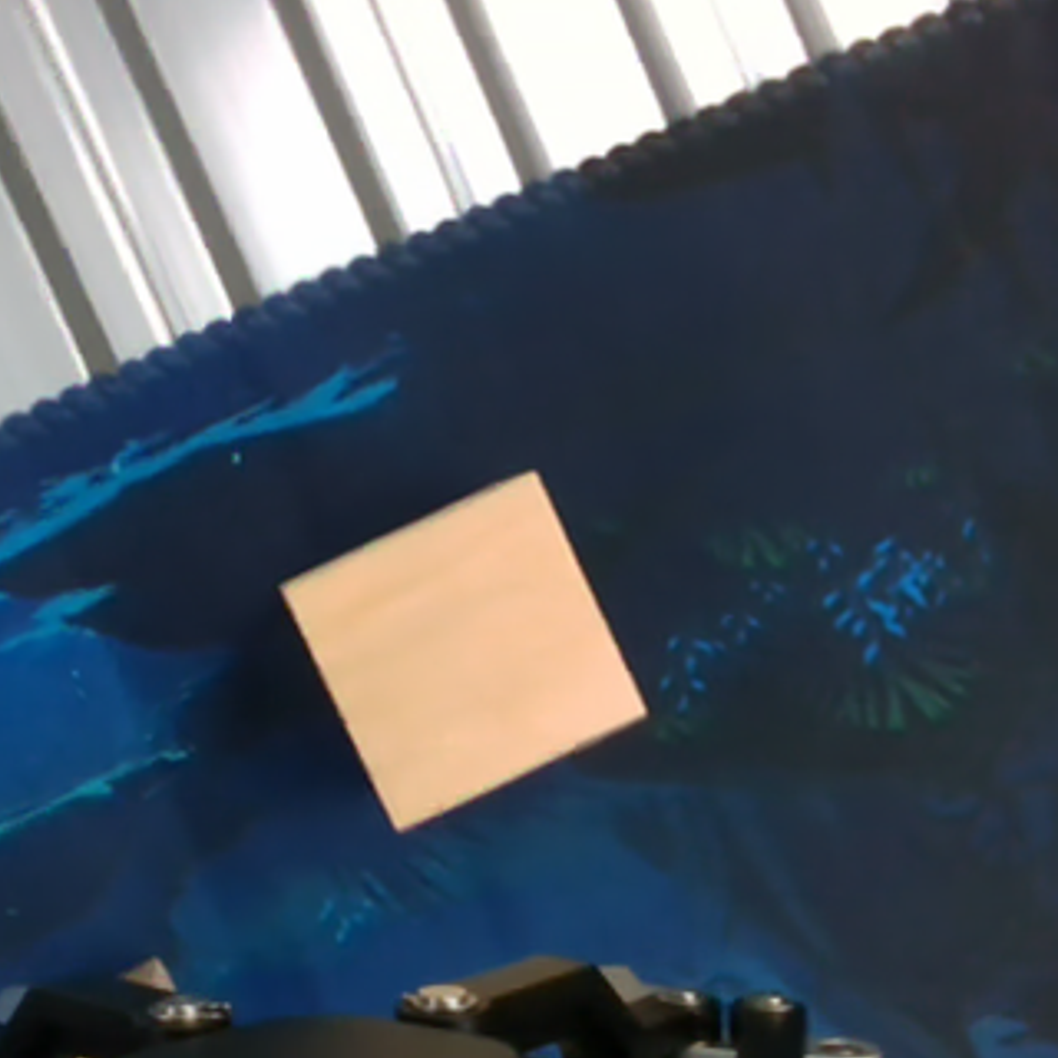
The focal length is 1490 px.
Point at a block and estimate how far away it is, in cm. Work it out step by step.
Pixel: (461, 643)
Edges: (337, 710), (589, 593)
Size in the image = sqrt((589 - 337)**2 + (710 - 593)**2) = 278 px
Physical size ~ 6.1 cm
Depth = focal length * physical size / size in the image = 1490 * 6.1 / 278 = 32.7 cm
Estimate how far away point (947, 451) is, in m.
0.39
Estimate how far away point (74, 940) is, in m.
0.38
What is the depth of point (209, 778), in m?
0.38
